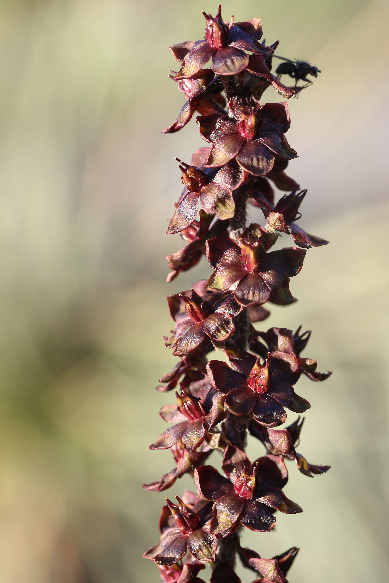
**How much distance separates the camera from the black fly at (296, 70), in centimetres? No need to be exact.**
The camera is 7 cm from the black fly at (296, 70).

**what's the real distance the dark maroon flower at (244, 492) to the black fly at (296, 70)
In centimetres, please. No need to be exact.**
The distance is about 6 cm.

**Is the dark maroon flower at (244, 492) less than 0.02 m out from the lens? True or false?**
false

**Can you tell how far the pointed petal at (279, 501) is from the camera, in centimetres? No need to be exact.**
Estimated at 6 cm.

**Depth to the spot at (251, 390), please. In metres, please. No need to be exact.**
About 0.06 m from the camera.

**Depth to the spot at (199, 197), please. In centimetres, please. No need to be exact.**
The depth is 6 cm.

